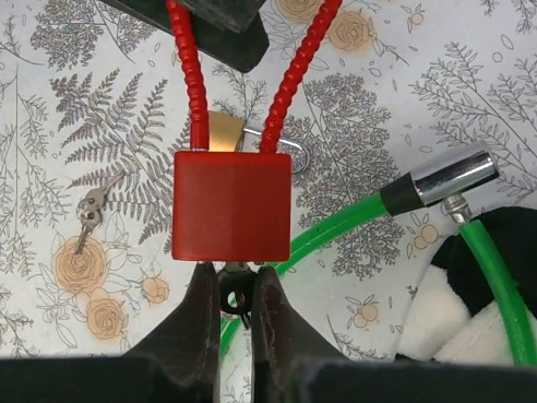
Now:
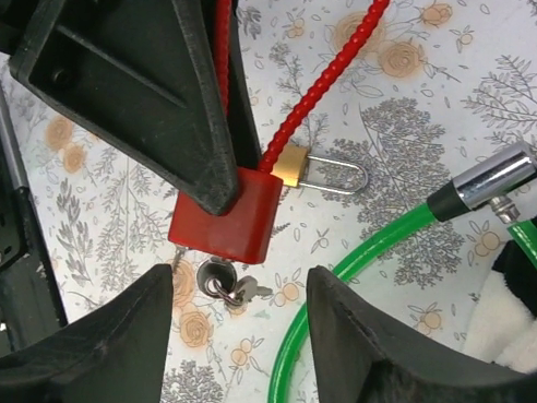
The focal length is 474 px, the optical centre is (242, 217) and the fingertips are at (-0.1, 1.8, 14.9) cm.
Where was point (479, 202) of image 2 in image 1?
[434, 199]
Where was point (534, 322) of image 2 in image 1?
[471, 319]
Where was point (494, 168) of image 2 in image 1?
[454, 166]
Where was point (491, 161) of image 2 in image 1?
[449, 157]
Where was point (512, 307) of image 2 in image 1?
[451, 303]
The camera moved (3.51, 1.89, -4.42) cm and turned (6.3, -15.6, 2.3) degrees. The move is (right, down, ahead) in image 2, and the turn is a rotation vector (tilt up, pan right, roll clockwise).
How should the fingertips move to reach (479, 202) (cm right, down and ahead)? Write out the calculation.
Same point in image 1: (434, 199)
Lens distortion: small
With the camera's turn undone = (434, 199) rotated by (-6.3, 15.6, -2.3) degrees = (608, 241)
Parallax in x = 608 - 479 = 129 px
Pixels from centre = 608 - 242 = 366 px
Depth = (focal length × move right - pixels from centre × move ahead) / parallax = (474 × 3.51 - 366 × (-4.42)) / 129 = (1663.74 - (-1617.72)) / 129 = 3281.46 / 129 = 25.4 cm
Right of the camera = (x - centre x) × depth / focal length = (479 - 242) × 25.4 / 474 = 12.7 cm
Down from the camera = (y - centre y) × depth / focal length = (202 - 217) × 25.4 / 474 = -0.8 cm
Offset = (right, down, depth) - fingertips = (12.7, -0.8, 25.4) - (-0.1, 1.8, 14.9) = (12.8, -2.6, 10.5) cm
Between the fingers? no
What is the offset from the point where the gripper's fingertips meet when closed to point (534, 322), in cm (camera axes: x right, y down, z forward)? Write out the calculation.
Same point in image 1: (471, 319)
Lens distortion: small
With the camera's turn undone = (471, 319) rotated by (-6.3, 15.6, -2.3) degrees = (679, 388)
Parallax in x = 679 - 534 = 145 px
Pixels from centre = 679 - 242 = 437 px
Depth = (focal length × move right - pixels from centre × move ahead) / parallax = (474 × 3.51 - 437 × (-4.42)) / 145 = (1663.74 - (-1931.54)) / 145 = 3595.28 / 145 = 24.8 cm
Right of the camera ≈ 15.5 cm
Down from the camera ≈ 5.6 cm
Offset = (right, down, depth) - fingertips = (15.5, 5.6, 24.8) - (-0.1, 1.8, 14.9) = (15.6, 3.8, 9.9) cm
Between the fingers? no
